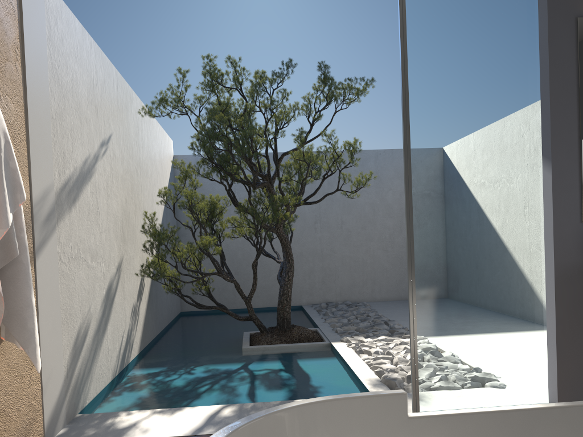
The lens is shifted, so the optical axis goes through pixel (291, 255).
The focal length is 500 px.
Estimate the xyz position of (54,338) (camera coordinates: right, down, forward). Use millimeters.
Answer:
(-1528, 538, 3252)

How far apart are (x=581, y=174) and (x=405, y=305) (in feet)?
18.0

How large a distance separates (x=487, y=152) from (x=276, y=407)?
2.47 m

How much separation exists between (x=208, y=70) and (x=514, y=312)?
3961mm

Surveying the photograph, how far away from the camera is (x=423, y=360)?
10.6 feet

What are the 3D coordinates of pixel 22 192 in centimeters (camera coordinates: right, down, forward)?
(-137, -32, 257)

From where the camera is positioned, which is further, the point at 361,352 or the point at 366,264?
the point at 366,264

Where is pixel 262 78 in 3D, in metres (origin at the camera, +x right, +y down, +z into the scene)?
(-0.33, -1.97, 5.60)

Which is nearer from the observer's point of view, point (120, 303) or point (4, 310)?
point (4, 310)

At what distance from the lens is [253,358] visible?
530 centimetres

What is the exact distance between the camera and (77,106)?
3884mm

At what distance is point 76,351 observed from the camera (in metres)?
3.64

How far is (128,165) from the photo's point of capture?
5.46 meters

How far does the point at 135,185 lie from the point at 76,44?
6.61 feet

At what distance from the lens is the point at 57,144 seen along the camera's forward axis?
344cm

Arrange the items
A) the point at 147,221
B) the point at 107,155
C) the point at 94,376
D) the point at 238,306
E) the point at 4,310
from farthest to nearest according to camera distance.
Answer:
the point at 238,306, the point at 147,221, the point at 107,155, the point at 94,376, the point at 4,310

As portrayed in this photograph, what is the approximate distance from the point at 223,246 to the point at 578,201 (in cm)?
650

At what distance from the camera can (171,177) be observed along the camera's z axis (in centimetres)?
843

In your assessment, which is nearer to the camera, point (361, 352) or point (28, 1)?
point (28, 1)

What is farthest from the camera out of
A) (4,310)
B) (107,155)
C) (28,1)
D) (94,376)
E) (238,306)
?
(238,306)

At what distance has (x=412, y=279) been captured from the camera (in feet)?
10.5

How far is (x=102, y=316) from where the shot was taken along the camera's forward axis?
430 cm

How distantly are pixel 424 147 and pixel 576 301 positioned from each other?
136 cm
